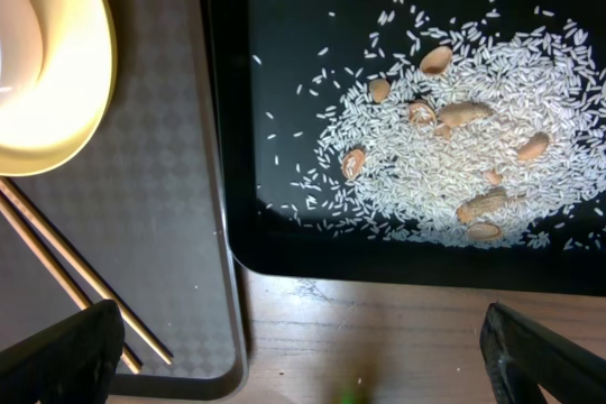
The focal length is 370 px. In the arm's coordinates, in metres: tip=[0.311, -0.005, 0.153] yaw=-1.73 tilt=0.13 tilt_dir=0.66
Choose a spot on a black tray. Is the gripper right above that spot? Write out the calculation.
Black tray: pixel (286, 29)
Spot straight below the gripper: (321, 172)
Offset right in the image ~ -0.023 m
Offset up in the image ~ 0.089 m
Image right, in the arm's axes = (cos(yaw), sin(yaw)) = (cos(-1.73), sin(-1.73)) = (-0.159, -0.987)
Image up, in the arm's axes = (-sin(yaw), cos(yaw)) = (0.987, -0.159)
Move = offset right * image right + offset up * image up = -0.023 * (-0.159, -0.987) + 0.089 * (0.987, -0.159) = (0.091, 0.009) m
Target = tip + move = (0.311, -0.005) + (0.091, 0.009) = (0.402, 0.004) m
Distance to move = sqrt(0.091**2 + 0.009**2) = 0.091 m
Lined up (within 0.02 m)? 0.091 >= 0.02, so no
